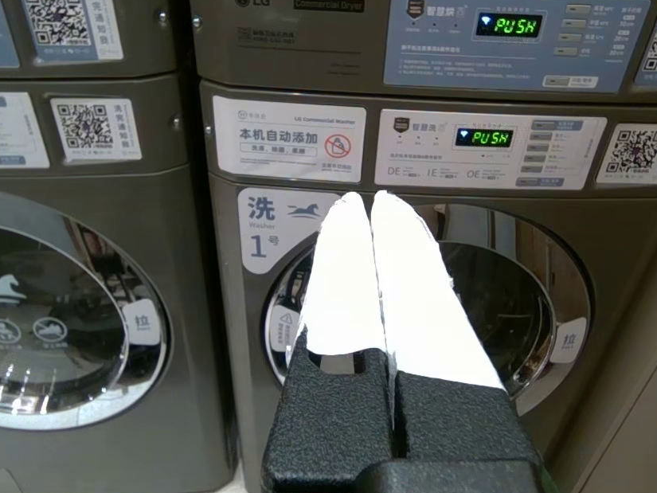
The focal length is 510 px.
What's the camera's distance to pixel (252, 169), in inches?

about 25.9 inches

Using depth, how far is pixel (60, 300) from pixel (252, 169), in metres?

about 0.406 metres

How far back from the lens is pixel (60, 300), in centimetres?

about 81.6 centimetres

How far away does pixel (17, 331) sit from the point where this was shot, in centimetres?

about 85.0 centimetres

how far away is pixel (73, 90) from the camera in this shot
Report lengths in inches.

about 24.0 inches

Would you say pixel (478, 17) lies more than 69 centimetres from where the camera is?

no

